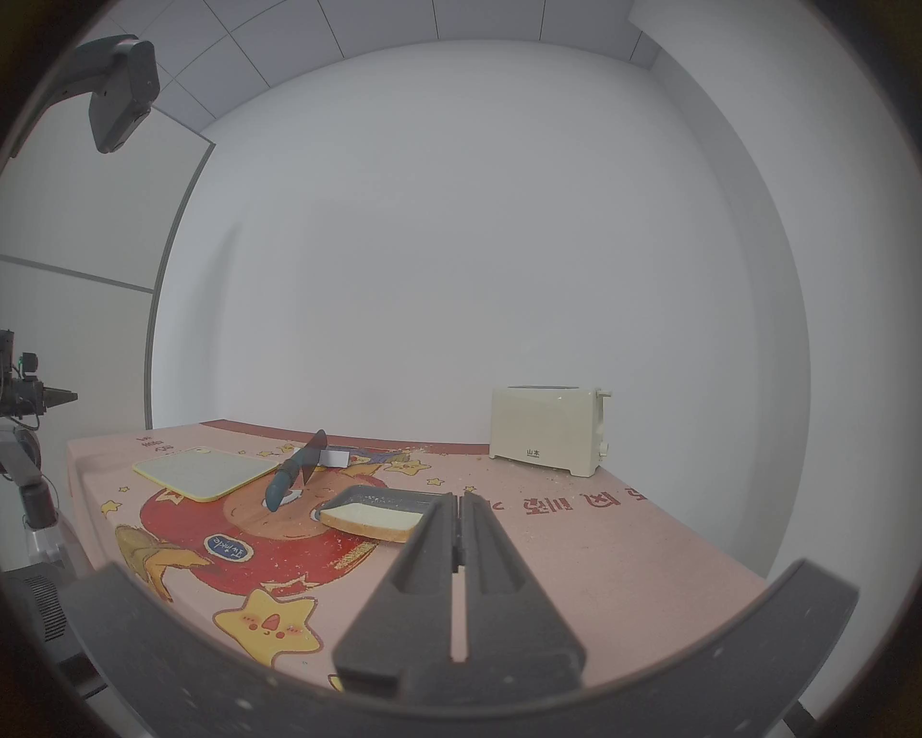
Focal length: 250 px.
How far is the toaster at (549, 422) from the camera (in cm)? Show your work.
Physical size: about 15.1 cm
Edge pixels: (547, 466), (551, 385)
Size in pixels = sqrt((551 - 547)^2 + (466 - 385)^2) = 81 px
Distance = focal length * physical size / size in pixels = 250 * 15.1 / 81 = 46.6 cm
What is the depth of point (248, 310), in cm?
71.7
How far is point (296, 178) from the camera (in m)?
0.735
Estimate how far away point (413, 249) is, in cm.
69.2
